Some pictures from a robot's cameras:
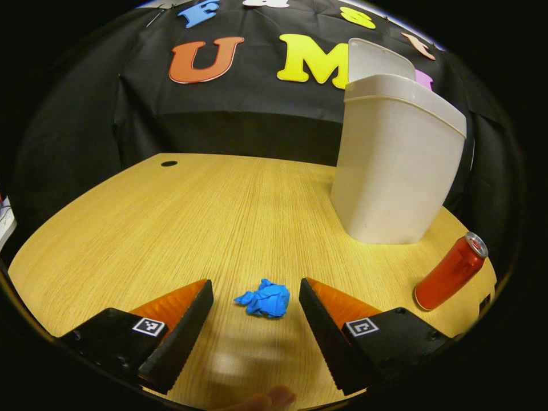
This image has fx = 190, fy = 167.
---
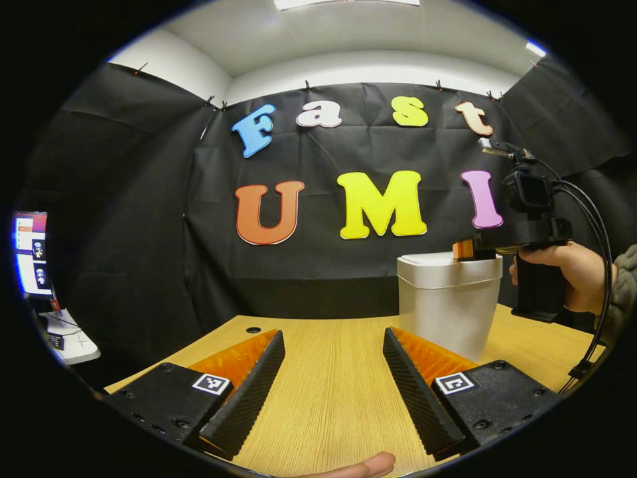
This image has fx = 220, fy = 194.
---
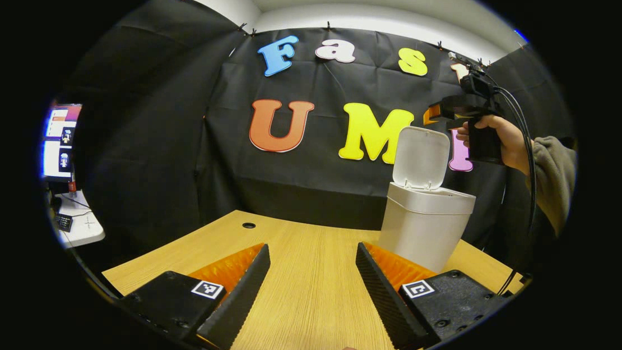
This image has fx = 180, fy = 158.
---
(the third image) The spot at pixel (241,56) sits 74.2 cm from the camera.
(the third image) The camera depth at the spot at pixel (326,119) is 73.6 cm.
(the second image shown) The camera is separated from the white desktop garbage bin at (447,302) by 28.3 cm.
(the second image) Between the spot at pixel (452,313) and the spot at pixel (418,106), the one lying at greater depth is the spot at pixel (418,106).
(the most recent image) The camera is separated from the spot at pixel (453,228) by 27.3 cm.
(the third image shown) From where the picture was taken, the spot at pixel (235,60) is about 74.0 cm away.
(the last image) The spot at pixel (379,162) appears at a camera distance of 72.7 cm.
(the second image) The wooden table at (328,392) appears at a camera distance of 28.4 cm.
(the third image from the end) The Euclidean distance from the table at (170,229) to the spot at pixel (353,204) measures 25.5 cm.
